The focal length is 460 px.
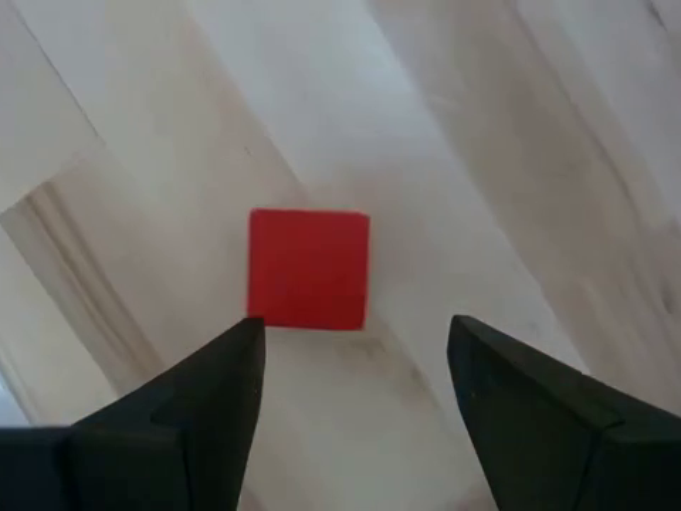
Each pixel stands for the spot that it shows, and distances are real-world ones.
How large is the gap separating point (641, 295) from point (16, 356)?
19.8 cm

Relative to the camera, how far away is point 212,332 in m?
0.144

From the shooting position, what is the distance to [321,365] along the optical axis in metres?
0.144

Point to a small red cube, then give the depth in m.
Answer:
[308, 270], 0.111 m

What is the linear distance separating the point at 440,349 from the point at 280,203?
0.066 metres

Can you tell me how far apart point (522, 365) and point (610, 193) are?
3.24 inches

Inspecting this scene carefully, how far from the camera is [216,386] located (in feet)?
0.226

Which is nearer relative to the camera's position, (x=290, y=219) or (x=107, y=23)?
(x=290, y=219)

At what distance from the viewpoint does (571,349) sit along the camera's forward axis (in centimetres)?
14.1

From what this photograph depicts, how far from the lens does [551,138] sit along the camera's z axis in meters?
0.134

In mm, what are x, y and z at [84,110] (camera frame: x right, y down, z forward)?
(-80, -45, 137)

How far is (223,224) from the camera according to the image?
0.458ft

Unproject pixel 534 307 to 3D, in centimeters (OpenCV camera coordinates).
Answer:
(5.7, 1.5, 14.0)

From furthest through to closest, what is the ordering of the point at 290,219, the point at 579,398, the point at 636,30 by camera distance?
1. the point at 636,30
2. the point at 290,219
3. the point at 579,398

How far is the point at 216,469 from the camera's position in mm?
70

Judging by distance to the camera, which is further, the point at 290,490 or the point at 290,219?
the point at 290,490

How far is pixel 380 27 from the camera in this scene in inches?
5.21

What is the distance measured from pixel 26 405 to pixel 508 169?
0.568ft
